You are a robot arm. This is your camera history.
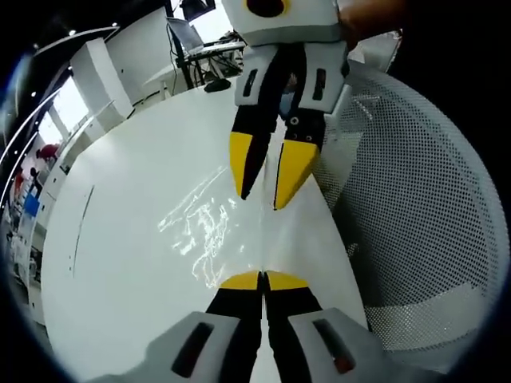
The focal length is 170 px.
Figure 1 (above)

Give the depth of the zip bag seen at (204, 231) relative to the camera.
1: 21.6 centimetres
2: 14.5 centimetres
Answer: 1: 21.6 centimetres
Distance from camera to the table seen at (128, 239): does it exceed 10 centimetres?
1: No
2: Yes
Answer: 2: Yes
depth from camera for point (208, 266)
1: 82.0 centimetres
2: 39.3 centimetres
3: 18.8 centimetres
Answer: 3: 18.8 centimetres
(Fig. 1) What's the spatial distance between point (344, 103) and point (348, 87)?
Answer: 1.3 centimetres.
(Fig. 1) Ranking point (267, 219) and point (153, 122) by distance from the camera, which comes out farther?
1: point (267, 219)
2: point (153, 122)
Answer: 2: point (153, 122)
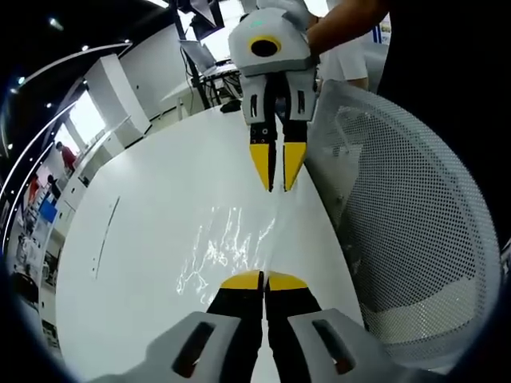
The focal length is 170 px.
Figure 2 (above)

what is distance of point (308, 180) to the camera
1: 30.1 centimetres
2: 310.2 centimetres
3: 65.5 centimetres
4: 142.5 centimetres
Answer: 1: 30.1 centimetres
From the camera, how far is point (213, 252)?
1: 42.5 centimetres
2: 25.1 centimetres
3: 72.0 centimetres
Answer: 2: 25.1 centimetres
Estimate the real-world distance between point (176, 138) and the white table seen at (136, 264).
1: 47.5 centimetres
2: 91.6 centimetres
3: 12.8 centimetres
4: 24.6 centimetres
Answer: 1: 47.5 centimetres
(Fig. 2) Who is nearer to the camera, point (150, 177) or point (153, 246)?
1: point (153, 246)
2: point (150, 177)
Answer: 1: point (153, 246)
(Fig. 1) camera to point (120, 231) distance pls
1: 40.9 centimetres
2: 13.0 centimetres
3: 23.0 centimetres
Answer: 3: 23.0 centimetres
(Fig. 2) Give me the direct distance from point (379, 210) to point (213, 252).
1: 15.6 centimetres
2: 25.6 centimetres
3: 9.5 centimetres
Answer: 2: 25.6 centimetres
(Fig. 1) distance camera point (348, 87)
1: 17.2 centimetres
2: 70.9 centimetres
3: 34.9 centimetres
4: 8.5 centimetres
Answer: 4: 8.5 centimetres
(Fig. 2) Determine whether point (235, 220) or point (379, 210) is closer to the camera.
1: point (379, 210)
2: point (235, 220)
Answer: 1: point (379, 210)
